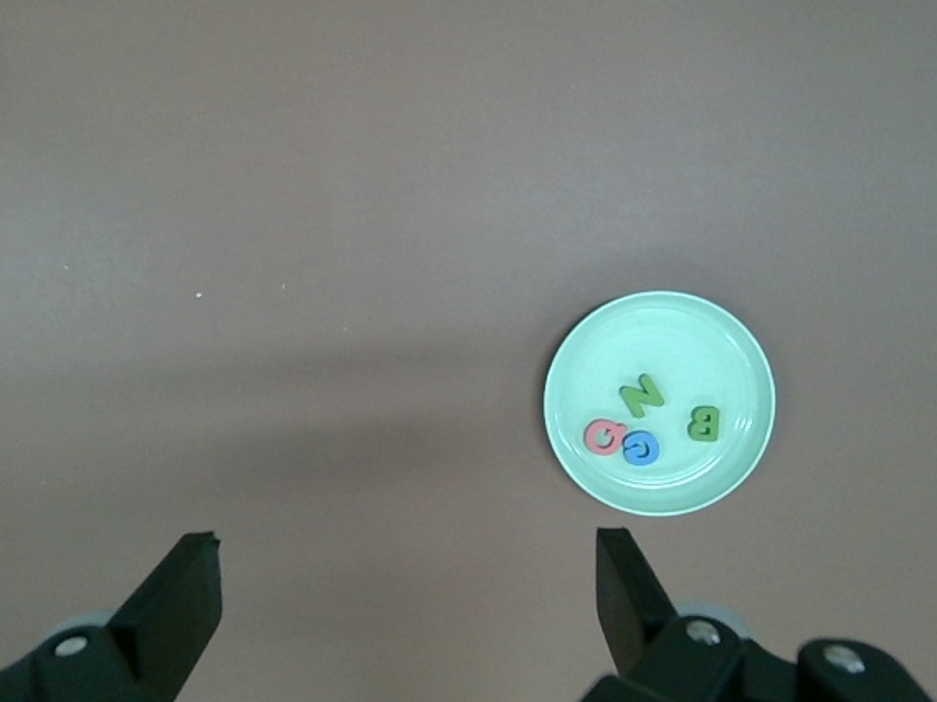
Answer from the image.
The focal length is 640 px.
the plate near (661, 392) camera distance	572 millimeters
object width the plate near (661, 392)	197 millimeters
